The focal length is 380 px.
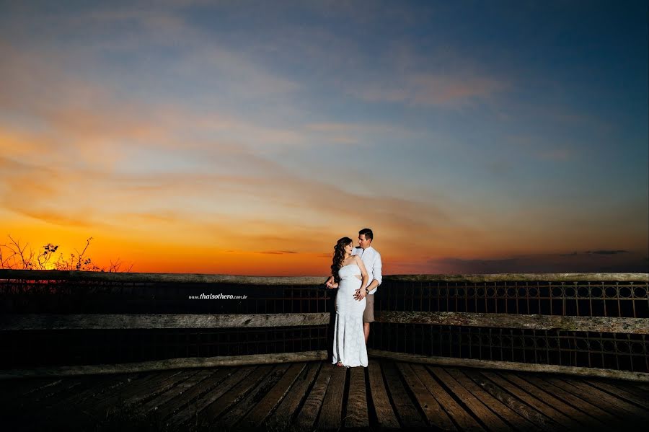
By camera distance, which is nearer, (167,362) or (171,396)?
(171,396)

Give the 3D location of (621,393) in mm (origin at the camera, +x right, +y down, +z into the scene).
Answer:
(3739, 2230, 4758)

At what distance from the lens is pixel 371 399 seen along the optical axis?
175 inches

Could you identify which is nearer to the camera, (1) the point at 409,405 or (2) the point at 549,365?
(1) the point at 409,405

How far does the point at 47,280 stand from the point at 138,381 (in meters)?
2.17

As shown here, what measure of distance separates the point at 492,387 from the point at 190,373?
4171 millimetres

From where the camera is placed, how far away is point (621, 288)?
212 inches

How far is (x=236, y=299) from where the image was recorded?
6.20 meters

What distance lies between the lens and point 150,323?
18.5 feet

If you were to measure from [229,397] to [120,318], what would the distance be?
2.29m

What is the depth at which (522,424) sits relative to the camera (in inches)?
145

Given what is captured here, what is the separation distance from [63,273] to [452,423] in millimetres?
5500

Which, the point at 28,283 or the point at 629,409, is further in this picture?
the point at 28,283

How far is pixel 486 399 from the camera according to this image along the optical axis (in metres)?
4.45

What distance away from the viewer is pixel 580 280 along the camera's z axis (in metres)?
5.55

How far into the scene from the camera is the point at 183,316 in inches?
229

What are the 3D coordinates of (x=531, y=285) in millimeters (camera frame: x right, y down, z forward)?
(3136, 1058, 5727)

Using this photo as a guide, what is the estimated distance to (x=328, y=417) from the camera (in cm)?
383

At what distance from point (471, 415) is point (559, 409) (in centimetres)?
108

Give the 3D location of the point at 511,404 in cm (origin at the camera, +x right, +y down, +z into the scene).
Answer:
(212, 214, 430)

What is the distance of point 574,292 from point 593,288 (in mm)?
251
